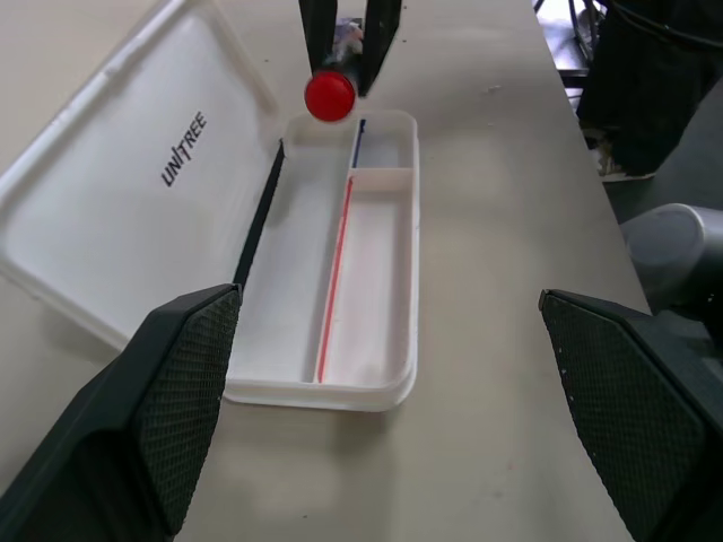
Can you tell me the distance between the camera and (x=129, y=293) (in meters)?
0.163

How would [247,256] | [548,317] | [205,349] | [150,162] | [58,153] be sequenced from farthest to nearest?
[247,256] → [150,162] → [58,153] → [548,317] → [205,349]

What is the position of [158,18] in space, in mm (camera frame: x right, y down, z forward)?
(-91, -114, 198)

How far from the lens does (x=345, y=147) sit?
28.4cm

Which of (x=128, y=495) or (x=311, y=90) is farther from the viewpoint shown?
(x=311, y=90)

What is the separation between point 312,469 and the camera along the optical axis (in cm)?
16.8

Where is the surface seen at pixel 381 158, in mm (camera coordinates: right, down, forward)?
(13, -72, 281)

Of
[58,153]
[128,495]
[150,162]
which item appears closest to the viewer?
[128,495]

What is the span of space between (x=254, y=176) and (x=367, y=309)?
105mm

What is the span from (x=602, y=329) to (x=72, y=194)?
0.533ft

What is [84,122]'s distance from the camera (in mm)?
157

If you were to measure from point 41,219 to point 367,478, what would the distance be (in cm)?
14.2

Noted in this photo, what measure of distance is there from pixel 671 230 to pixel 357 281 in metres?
0.314

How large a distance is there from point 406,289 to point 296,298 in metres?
0.053

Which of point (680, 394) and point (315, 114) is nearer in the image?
point (680, 394)

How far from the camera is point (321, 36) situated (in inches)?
7.95

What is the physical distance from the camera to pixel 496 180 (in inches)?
10.57

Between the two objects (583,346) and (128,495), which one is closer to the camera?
(128,495)

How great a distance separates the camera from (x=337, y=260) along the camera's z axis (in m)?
0.227

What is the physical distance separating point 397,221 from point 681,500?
0.193 meters

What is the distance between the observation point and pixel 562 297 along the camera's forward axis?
9.7 centimetres

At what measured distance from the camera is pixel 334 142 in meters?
0.288

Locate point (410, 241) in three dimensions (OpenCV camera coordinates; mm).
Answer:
(25, -16, 231)
